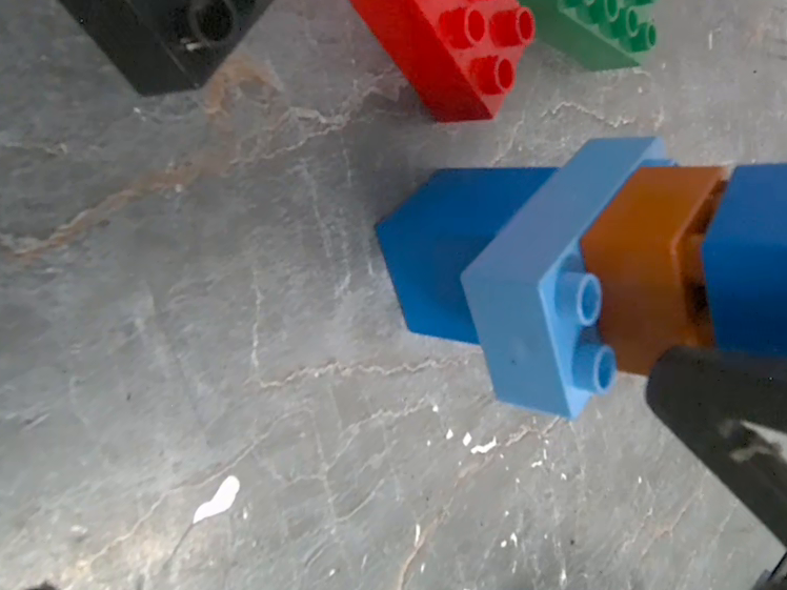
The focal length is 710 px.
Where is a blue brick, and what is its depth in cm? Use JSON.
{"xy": [532, 295], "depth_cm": 13.7}
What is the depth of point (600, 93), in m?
0.275
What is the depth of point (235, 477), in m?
0.152
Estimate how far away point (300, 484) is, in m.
0.166
